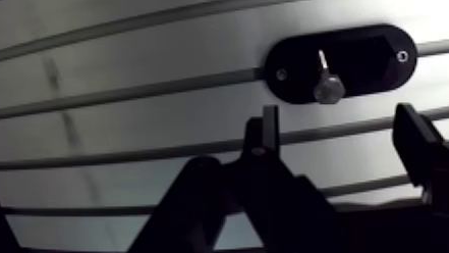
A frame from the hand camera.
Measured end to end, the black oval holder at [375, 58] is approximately 106 millimeters.
